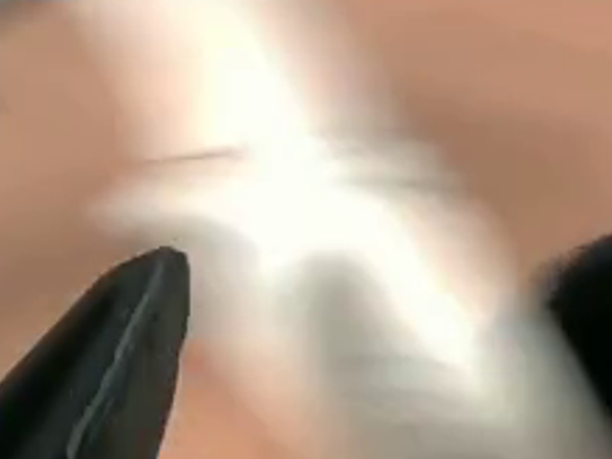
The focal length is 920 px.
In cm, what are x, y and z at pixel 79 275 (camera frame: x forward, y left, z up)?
(79.5, 18.2, -4.0)

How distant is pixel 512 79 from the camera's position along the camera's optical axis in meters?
0.808

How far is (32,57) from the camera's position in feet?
3.659

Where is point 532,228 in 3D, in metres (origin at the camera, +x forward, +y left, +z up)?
(0.670, -0.170, 0.002)

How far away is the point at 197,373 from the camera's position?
2.199ft

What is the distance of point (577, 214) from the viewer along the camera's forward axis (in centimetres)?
66.5

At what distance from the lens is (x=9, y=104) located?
1052 mm

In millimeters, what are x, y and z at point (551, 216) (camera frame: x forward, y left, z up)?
(671, -185, 10)

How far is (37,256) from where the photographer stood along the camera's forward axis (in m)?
0.838

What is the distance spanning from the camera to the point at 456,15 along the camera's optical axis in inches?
35.79

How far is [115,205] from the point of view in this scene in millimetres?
853

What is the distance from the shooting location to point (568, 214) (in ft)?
2.190

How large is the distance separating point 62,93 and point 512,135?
0.511m
